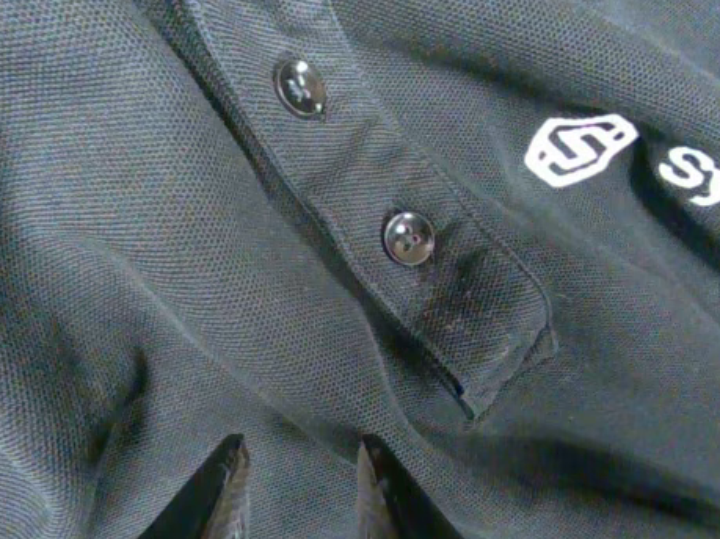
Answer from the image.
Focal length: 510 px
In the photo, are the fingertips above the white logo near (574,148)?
no
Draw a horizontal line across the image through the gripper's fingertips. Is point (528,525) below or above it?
below
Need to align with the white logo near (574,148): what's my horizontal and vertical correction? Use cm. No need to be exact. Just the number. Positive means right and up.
6, 5
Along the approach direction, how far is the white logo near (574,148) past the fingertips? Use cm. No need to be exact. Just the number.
5
